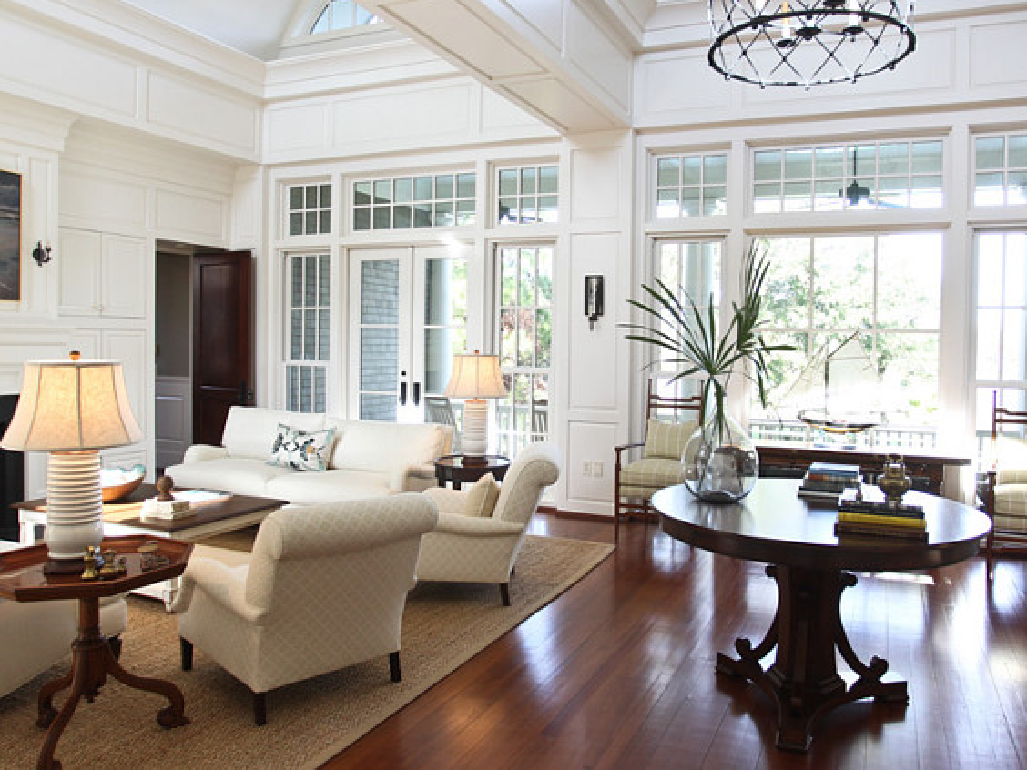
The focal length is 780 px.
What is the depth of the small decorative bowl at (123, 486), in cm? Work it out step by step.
Edge pixels: (100, 478), (144, 478)
Real size ≈ 24.9 cm
Apparent size = 144 - 100 = 44 px
Depth = focal length × real size / apparent size = 780 × 24.9 / 44 = 441.4 cm
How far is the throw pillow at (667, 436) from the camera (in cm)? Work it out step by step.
Edge pixels: (647, 425), (697, 425)
Real size ≈ 35.8 cm
Apparent size = 697 - 647 = 50 px
Depth = focal length × real size / apparent size = 780 × 35.8 / 50 = 558.5 cm
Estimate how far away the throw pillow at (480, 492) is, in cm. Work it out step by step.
Edge pixels: (486, 474), (486, 517)
Real size ≈ 21.7 cm
Apparent size = 517 - 474 = 43 px
Depth = focal length × real size / apparent size = 780 × 21.7 / 43 = 393.6 cm
